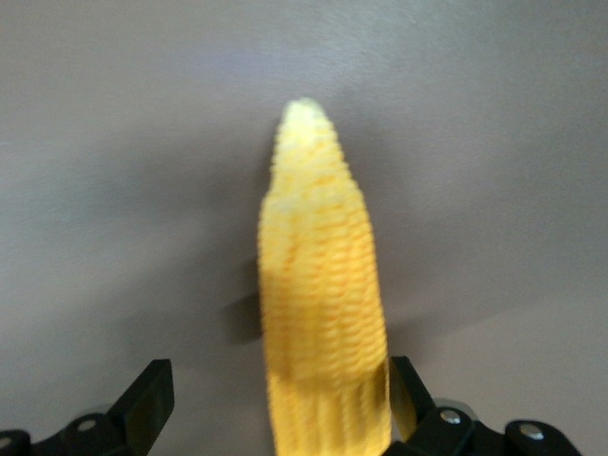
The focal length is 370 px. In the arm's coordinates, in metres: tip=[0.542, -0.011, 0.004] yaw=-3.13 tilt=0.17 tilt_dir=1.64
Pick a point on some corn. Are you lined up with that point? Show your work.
Corn: pixel (321, 308)
Going straight down, the gripper lands at: (282, 363)
Error right in the picture ≈ 0.015 m
Error up in the picture ≈ 0.042 m
Picture right, in the arm's axes = (cos(yaw), sin(yaw)) = (cos(-3.13), sin(-3.13)) = (-1.000, -0.012)
Picture up, in the arm's axes = (-sin(yaw), cos(yaw)) = (0.012, -1.000)
Move = error right × picture right + error up × picture up = 0.015 × (-1.000, -0.012) + 0.042 × (0.012, -1.000) = (-0.014, -0.042) m
Target = tip + move = (0.542, -0.011) + (-0.014, -0.042) = (0.528, -0.053) m
Length of the move = √((-0.014)² + (-0.042)²) = 0.044 m
Lined up (within 0.02 m)? 0.044 ≥ 0.02, so no
